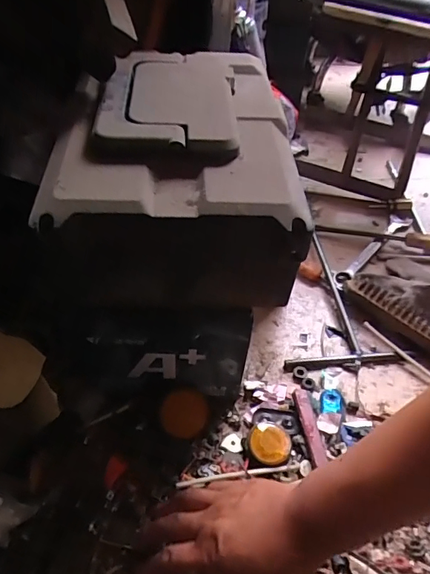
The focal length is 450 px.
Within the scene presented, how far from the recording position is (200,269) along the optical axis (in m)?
0.368

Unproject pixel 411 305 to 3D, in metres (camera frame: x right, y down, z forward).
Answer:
(0.268, 0.026, 0.610)

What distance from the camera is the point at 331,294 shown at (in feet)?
2.164

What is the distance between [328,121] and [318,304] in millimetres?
527

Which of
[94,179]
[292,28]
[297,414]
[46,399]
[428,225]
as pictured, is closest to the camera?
[94,179]

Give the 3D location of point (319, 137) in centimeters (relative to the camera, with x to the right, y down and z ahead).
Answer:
(22.9, -32.8, 98.4)

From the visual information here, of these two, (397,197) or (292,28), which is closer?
(397,197)

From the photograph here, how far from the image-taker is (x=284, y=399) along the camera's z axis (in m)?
0.526

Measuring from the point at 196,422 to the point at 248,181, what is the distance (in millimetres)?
270

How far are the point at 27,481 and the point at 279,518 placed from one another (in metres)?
0.253

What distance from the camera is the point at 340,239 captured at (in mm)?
753

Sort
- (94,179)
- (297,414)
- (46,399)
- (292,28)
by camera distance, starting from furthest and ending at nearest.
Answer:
(292,28)
(297,414)
(46,399)
(94,179)

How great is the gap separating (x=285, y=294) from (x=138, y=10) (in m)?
0.466

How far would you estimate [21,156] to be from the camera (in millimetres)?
479

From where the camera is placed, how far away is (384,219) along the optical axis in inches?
31.12

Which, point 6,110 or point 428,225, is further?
point 428,225

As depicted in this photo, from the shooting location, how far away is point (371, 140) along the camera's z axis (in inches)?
39.33

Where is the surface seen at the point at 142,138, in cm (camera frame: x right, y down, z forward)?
(-5.6, -11.6, 34.9)

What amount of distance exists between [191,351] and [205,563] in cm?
18.1

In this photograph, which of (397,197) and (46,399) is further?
(397,197)

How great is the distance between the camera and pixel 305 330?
24.05 inches

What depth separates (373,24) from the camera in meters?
0.653

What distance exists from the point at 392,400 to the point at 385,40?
0.543 meters
